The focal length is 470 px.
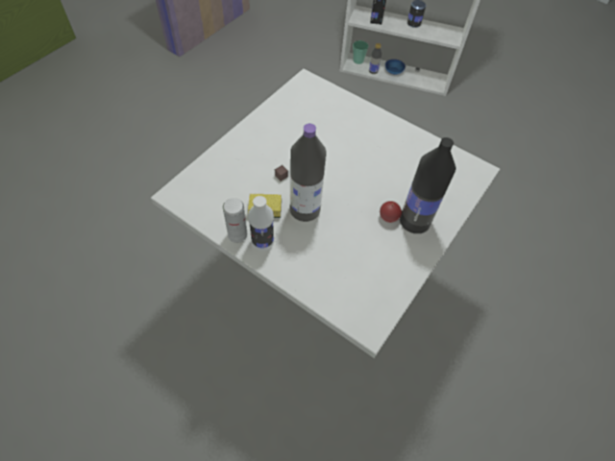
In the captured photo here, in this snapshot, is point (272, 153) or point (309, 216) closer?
point (309, 216)

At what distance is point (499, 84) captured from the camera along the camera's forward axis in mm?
2649

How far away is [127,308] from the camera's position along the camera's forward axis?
182.8 cm

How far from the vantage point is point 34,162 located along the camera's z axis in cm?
220.9

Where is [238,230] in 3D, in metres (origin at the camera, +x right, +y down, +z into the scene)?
(-0.175, 0.001, 1.198)

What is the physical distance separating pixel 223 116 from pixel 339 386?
1.47 metres

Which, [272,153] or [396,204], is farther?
[272,153]

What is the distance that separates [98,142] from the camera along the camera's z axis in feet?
7.52

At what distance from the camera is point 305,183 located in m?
1.16

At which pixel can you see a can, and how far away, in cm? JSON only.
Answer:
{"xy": [235, 220], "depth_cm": 115.7}

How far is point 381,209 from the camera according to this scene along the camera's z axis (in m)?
1.27

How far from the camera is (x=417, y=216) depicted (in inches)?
48.08

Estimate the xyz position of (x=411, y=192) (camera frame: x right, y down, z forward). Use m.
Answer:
(0.263, -0.096, 1.185)

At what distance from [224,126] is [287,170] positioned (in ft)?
3.78

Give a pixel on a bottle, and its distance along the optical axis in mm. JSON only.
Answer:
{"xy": [429, 187], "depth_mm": 1121}

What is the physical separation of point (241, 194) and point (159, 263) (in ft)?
2.54

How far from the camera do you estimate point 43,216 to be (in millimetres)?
2046

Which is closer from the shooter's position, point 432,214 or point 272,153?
point 432,214

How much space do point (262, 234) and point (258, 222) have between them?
0.169ft
